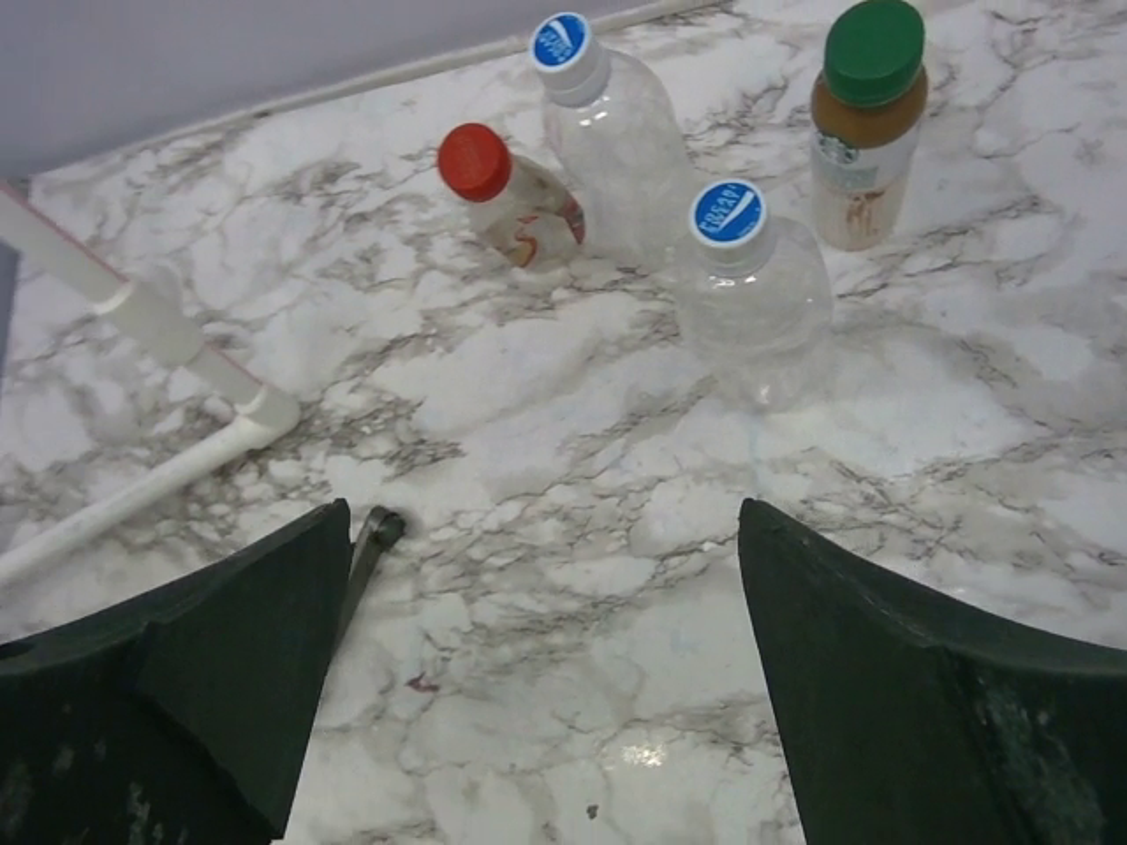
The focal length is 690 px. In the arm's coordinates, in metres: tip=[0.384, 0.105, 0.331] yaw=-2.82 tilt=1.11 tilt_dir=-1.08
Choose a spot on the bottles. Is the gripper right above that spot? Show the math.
Bottles: at (758, 300)
Where the gripper would land: (726, 553)
Error right in the image ~ 0.040 m
Error up in the image ~ 0.102 m
Image right, in the arm's axes = (cos(yaw), sin(yaw)) = (cos(-2.82), sin(-2.82)) = (-0.949, -0.316)
Image up, in the arm's axes = (-sin(yaw), cos(yaw)) = (0.316, -0.949)
Move = error right * image right + error up * image up = 0.040 * (-0.949, -0.316) + 0.102 * (0.316, -0.949) = (-0.006, -0.109) m
Goal = tip + move = (0.384, 0.105) + (-0.006, -0.109) = (0.378, -0.004) m
Distance to move = sqrt((-0.006)**2 + (-0.109)**2) = 0.109 m
Lined up (within 0.02 m)? 0.109 >= 0.02, so no
